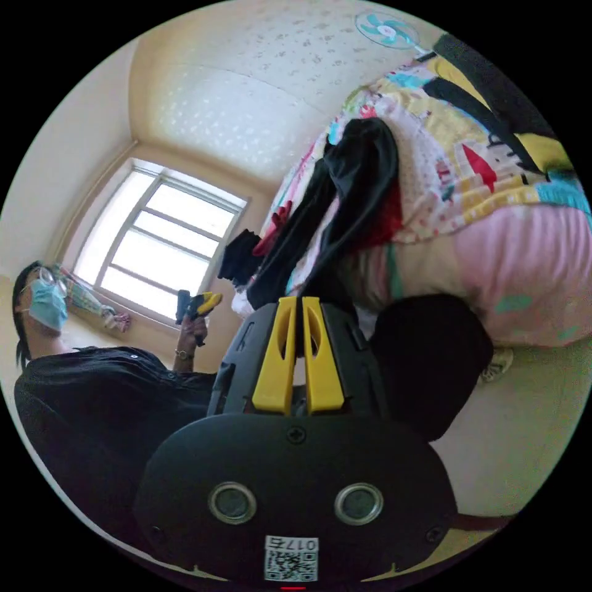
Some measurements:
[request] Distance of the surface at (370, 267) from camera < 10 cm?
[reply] No.
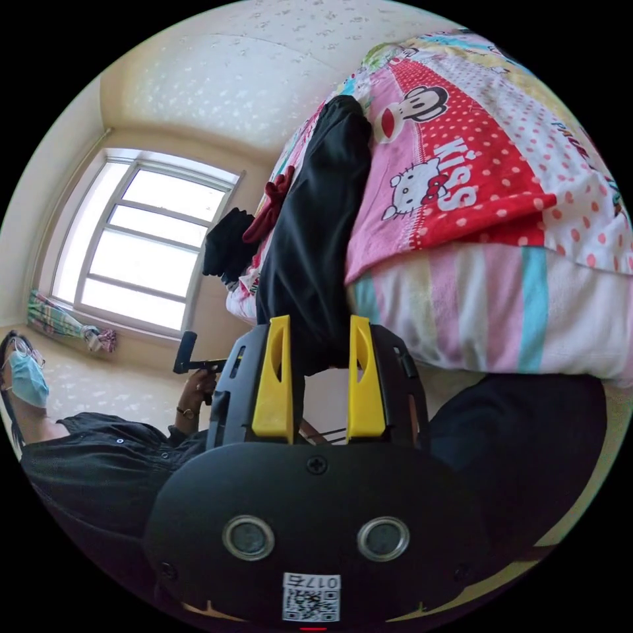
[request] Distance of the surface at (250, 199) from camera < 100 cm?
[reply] No.
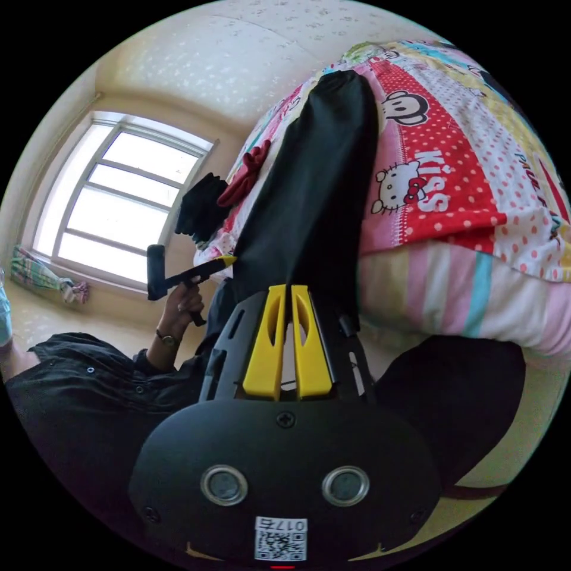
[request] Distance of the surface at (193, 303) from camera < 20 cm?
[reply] No.
